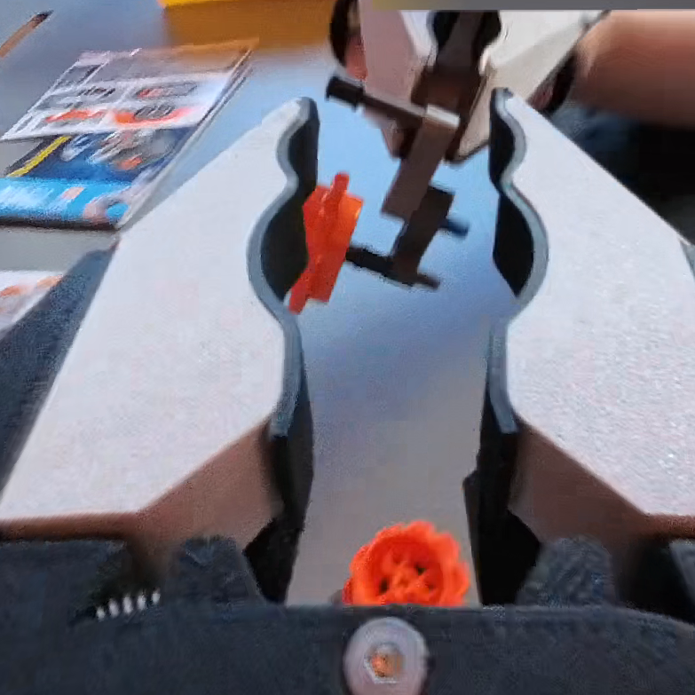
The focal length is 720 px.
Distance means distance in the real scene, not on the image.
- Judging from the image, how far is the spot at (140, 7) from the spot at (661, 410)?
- 743 millimeters.
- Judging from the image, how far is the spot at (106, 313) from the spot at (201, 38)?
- 584 millimeters.
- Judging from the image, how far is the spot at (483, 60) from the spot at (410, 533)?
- 164 millimeters.
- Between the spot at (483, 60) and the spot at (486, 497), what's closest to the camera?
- The spot at (483, 60).
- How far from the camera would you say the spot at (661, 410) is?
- 74 millimeters.
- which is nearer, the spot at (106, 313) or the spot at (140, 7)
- The spot at (106, 313).
